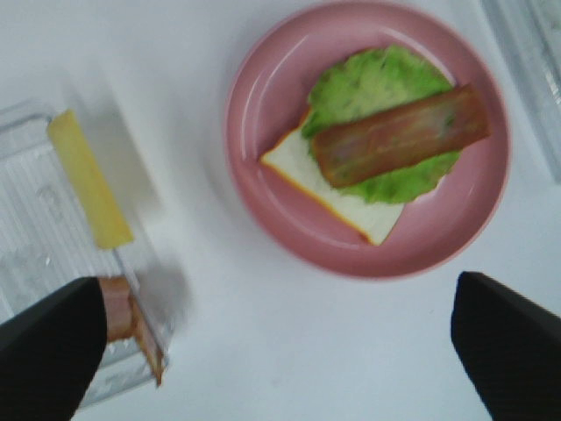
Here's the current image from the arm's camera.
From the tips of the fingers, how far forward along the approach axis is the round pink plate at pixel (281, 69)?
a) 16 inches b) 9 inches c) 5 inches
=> b
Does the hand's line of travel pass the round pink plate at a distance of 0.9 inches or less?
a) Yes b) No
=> b
